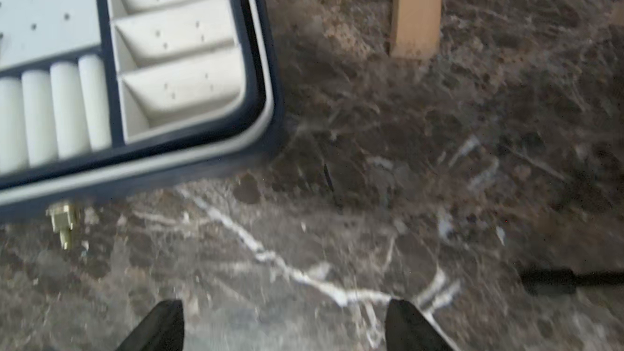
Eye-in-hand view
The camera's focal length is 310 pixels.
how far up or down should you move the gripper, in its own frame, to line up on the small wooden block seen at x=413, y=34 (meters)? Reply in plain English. The vertical component of the small wooden block seen at x=413, y=34's offset from the gripper axis, in the wrist image, is 0.054 m up.
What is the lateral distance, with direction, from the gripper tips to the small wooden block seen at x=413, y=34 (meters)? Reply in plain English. The off-center distance of the small wooden block seen at x=413, y=34 from the gripper centerline is 0.075 m right.
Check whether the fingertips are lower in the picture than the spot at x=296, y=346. No.
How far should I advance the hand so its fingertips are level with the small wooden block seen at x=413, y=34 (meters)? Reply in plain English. Along the tool axis, the small wooden block seen at x=413, y=34 sits beyond the tool tip by 0.123 m.
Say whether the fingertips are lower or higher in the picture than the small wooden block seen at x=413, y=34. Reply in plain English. In the picture, the fingertips appear lower than the small wooden block seen at x=413, y=34.
